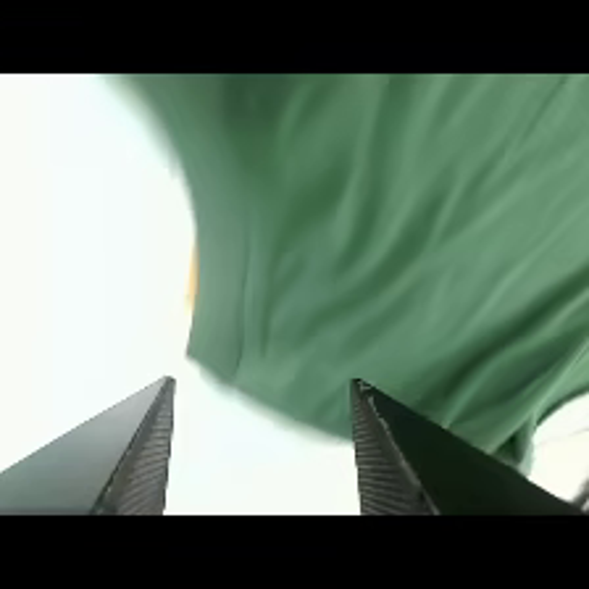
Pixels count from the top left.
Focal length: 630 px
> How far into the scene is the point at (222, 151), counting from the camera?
about 0.229m
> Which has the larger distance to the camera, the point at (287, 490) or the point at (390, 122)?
the point at (287, 490)
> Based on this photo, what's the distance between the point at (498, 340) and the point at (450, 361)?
about 0.037m
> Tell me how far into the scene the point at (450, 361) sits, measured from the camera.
about 0.380m
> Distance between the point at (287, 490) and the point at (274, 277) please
about 0.160m
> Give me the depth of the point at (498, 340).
about 0.393m
